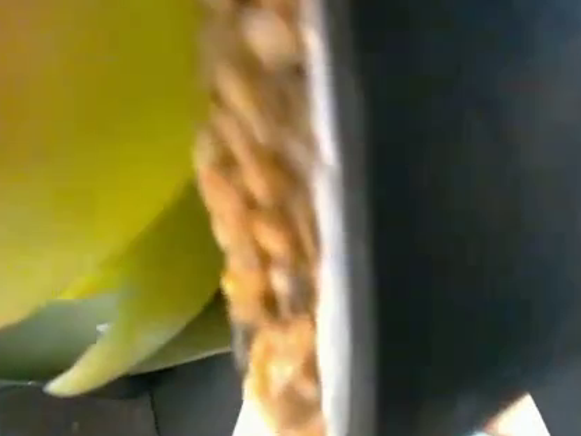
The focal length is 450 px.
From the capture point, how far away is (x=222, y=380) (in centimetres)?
8.1

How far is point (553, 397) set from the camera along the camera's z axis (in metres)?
0.078

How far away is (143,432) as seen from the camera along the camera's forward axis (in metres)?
0.057

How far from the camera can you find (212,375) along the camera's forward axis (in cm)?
7.7
